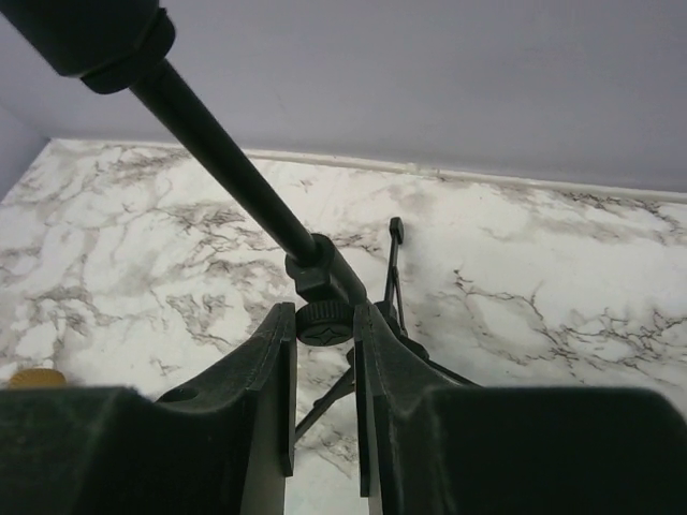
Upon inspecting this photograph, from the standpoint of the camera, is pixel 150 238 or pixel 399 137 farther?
pixel 150 238

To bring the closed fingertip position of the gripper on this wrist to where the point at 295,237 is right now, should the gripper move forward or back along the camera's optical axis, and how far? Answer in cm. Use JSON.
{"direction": "back", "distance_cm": 2.1}

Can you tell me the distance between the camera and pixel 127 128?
20.70 inches

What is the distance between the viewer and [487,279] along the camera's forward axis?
0.287m

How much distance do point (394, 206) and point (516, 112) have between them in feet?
0.372

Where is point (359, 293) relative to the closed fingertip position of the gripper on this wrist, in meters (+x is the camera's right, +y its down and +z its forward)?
(0.011, -0.007, 0.014)

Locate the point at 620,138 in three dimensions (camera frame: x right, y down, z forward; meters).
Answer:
(0.174, -0.077, 0.264)

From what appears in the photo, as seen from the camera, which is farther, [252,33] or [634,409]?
[252,33]

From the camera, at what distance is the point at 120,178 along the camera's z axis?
508mm

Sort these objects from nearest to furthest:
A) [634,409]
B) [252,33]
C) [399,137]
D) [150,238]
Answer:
[634,409], [252,33], [399,137], [150,238]

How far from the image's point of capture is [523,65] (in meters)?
0.248

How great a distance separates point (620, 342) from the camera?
9.48 inches

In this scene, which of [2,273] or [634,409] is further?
[2,273]

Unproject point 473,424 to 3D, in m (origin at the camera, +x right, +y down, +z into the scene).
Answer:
(0.010, 0.013, 0.032)

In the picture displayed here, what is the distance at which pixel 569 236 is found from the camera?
0.282 metres

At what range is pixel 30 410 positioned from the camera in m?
0.033

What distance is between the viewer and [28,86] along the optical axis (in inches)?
20.74

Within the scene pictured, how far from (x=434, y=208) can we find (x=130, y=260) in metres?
0.308

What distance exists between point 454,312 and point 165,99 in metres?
0.239

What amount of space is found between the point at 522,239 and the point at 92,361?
14.90 inches

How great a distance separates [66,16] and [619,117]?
0.284 meters

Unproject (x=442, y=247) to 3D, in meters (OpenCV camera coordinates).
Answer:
(0.071, -0.009, 0.311)

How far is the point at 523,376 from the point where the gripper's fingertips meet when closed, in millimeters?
159

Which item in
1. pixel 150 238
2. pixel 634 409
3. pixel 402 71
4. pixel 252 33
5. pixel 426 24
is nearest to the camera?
pixel 634 409

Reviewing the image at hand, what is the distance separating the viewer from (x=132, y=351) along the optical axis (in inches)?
14.50

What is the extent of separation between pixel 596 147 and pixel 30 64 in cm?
58.2

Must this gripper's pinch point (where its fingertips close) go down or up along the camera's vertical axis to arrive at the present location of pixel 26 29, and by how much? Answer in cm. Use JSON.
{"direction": "up", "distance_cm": 5.7}
